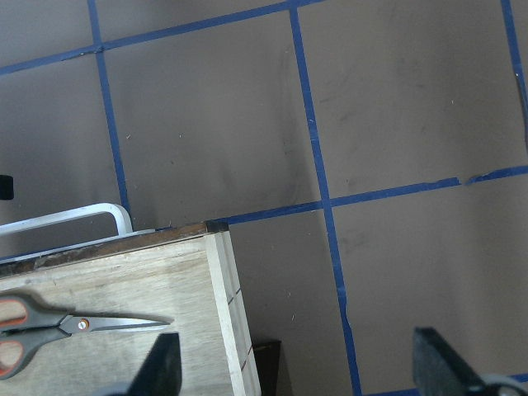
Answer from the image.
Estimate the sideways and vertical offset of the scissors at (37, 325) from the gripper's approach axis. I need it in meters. left: 0.227 meters, then down: 0.080 meters
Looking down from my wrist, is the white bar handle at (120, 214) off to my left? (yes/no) yes
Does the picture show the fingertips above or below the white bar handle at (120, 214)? below
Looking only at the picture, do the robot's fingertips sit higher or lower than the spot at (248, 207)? lower
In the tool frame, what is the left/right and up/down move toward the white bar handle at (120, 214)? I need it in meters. left: 0.136 meters, then up: 0.029 meters
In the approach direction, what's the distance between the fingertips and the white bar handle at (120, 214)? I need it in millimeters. 163 millimeters
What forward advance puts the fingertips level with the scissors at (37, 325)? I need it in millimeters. 187 millimeters
